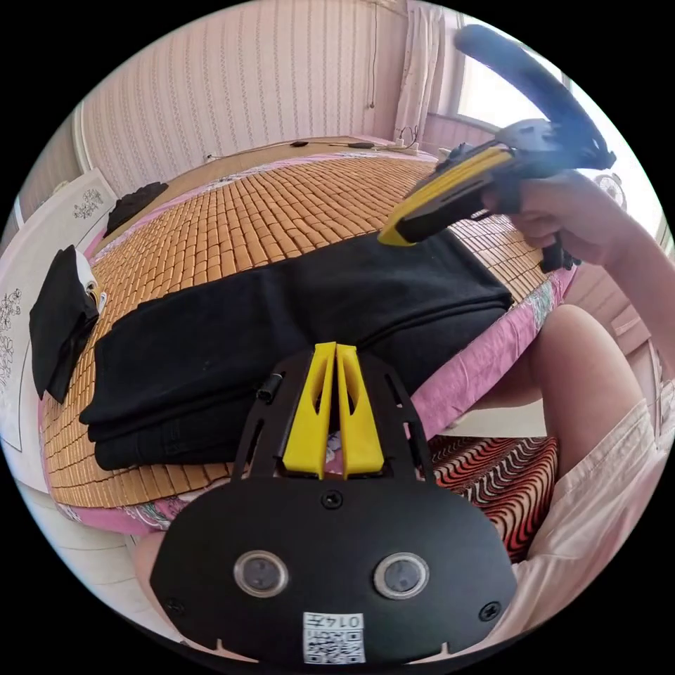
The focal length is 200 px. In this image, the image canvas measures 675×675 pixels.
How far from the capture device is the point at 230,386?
0.482ft

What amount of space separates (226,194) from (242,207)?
19.5 cm

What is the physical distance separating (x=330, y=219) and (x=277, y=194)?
229mm

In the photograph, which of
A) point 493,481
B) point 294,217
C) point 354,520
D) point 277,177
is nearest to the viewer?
point 354,520

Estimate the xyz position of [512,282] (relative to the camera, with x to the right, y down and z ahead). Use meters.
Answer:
(0.328, -0.118, 0.279)

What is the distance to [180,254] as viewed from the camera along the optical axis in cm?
30.6

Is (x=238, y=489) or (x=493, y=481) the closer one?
(x=238, y=489)

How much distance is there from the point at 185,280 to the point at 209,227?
19.4cm

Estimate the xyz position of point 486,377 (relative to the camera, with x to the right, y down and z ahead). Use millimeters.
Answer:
(199, 45, 223)

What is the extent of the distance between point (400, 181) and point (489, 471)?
2.569ft

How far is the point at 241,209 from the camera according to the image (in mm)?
392

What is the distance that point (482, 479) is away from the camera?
0.205 m

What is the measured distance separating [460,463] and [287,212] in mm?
623

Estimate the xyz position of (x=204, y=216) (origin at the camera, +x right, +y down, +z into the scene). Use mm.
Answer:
(-361, -343, 387)

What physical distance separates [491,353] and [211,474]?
14.11 inches

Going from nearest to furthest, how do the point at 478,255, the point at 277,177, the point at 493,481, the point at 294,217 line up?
the point at 493,481 < the point at 478,255 < the point at 294,217 < the point at 277,177

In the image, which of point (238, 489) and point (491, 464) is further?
point (491, 464)

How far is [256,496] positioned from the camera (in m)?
0.044

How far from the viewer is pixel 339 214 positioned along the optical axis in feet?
1.209

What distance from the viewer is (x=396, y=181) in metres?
0.492

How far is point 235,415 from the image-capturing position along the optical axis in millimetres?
142

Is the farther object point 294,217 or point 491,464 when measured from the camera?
point 294,217

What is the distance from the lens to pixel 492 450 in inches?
10.31
